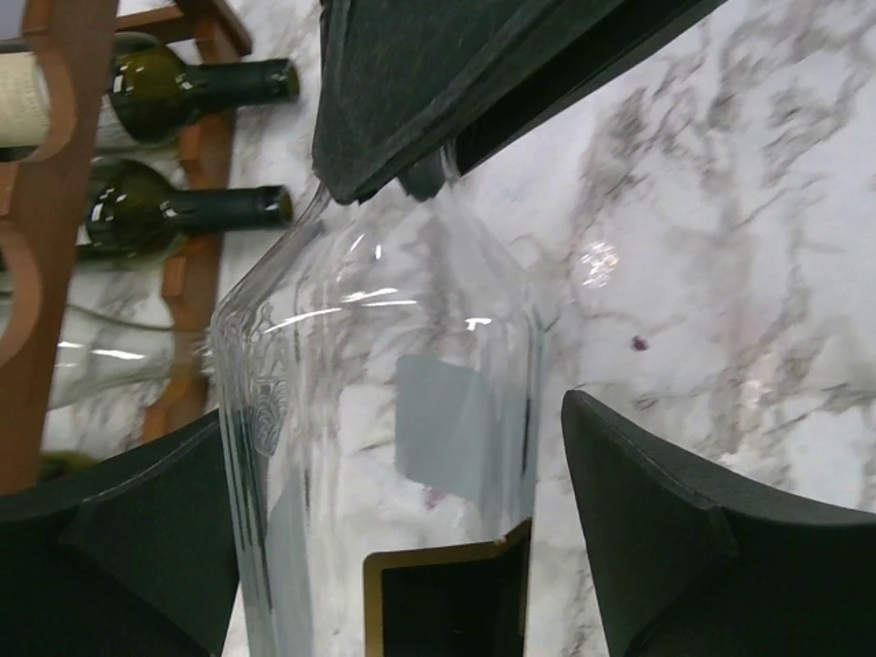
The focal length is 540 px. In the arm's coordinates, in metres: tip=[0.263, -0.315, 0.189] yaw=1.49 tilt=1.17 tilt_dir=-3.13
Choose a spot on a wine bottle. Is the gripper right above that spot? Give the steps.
Wine bottle: pixel (104, 352)
Where the gripper would land: (494, 451)
Gap right in the image ≈ -0.228 m
Gap up in the image ≈ 0.058 m
Image right, in the arm's axes = (cos(yaw), sin(yaw)) = (cos(1.49), sin(1.49)) = (0.081, 0.997)
Image up, in the arm's axes = (-sin(yaw), cos(yaw)) = (-0.997, 0.081)
Move = gap right * image right + gap up * image up = -0.228 * (0.081, 0.997) + 0.058 * (-0.997, 0.081) = (-0.076, -0.223) m
Target = tip + move = (0.263, -0.315) + (-0.076, -0.223) = (0.187, -0.538) m
Length of the move = sqrt((-0.076)^2 + (-0.223)^2) = 0.236 m
Lined up (within 0.02 m)? 0.236 >= 0.02, so no
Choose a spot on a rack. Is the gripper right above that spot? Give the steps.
Rack: pixel (69, 33)
Where the gripper would land: (494, 451)
Gap right in the image ≈ -0.185 m
Gap up in the image ≈ 0.193 m
Image right, in the arm's axes = (cos(yaw), sin(yaw)) = (cos(1.49), sin(1.49)) = (0.081, 0.997)
Image up, in the arm's axes = (-sin(yaw), cos(yaw)) = (-0.997, 0.081)
Move = gap right * image right + gap up * image up = -0.185 * (0.081, 0.997) + 0.193 * (-0.997, 0.081) = (-0.207, -0.169) m
Target = tip + move = (0.263, -0.315) + (-0.207, -0.169) = (0.056, -0.484) m
Length of the move = sqrt((-0.207)^2 + (-0.169)^2) = 0.267 m
Lined up (within 0.02 m)? 0.267 >= 0.02, so no
